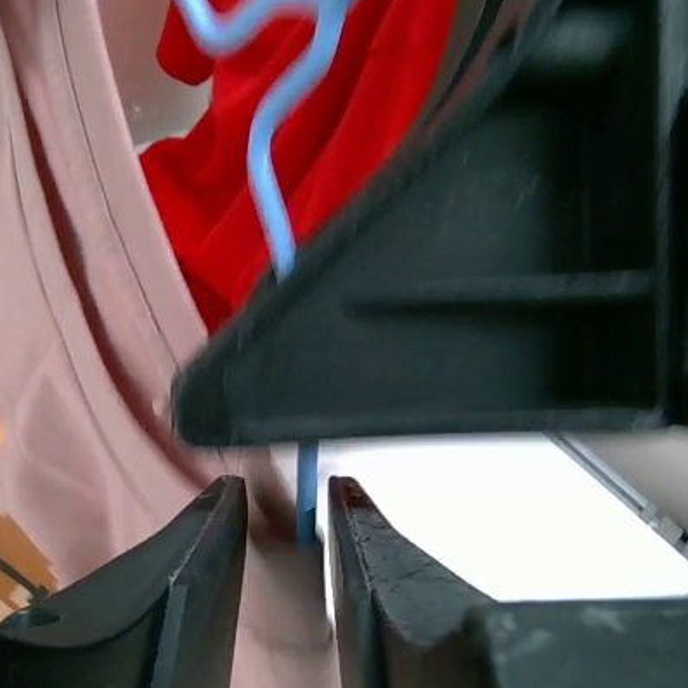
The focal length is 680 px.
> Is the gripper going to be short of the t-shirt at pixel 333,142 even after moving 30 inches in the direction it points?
no
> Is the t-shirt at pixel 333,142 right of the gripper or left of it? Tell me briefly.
For the t-shirt at pixel 333,142, it's right.
